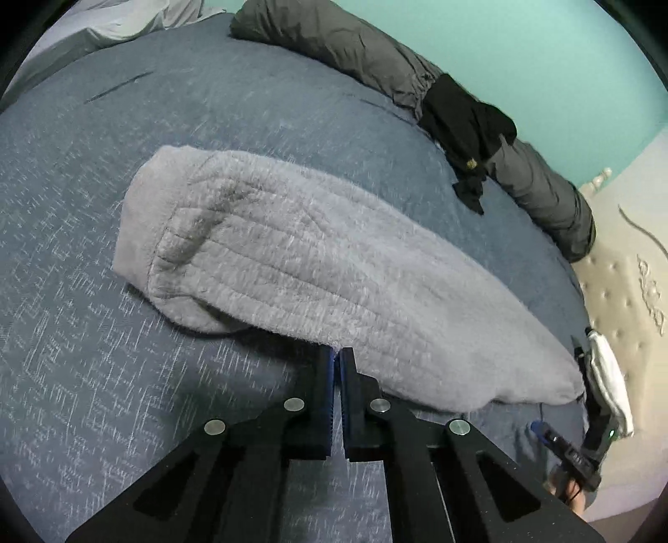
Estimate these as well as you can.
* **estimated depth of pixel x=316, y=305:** 5.8 inches
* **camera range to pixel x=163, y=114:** 8.8 inches
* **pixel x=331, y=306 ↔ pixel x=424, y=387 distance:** 4.2 inches
